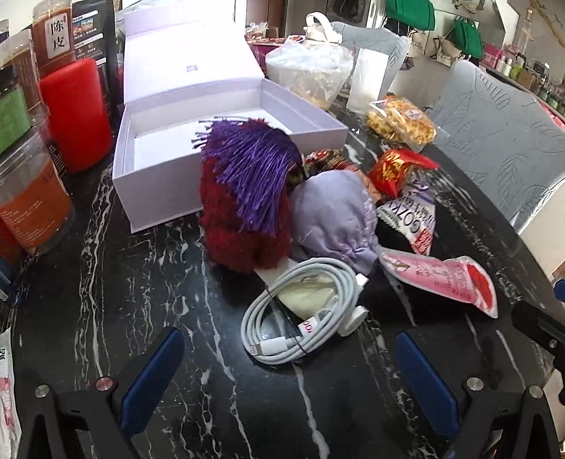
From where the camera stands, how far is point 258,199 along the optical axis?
13.2 centimetres

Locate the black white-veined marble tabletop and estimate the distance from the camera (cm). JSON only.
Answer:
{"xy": [130, 290], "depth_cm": 16.5}

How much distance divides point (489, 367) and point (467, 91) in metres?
0.687

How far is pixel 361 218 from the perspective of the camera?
156 millimetres

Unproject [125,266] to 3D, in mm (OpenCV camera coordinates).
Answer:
(-127, 27, 178)

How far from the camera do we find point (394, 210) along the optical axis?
0.185 meters

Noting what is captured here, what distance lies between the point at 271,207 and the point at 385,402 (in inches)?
5.44

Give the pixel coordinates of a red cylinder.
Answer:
(76,115)

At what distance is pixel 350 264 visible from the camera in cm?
15.4

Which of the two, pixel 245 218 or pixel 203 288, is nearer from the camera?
pixel 245 218

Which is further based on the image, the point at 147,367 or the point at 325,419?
the point at 325,419

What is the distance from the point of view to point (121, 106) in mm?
357

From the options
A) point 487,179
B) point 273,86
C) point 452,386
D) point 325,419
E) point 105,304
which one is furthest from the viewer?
point 487,179

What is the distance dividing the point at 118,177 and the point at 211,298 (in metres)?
0.117

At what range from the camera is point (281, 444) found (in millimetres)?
105

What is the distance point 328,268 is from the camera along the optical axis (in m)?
0.145

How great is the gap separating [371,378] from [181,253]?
6.54 inches

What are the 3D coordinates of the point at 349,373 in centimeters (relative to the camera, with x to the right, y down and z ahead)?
(4.2, 8.9, 13.7)

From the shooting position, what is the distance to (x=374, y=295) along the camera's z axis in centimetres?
17.7
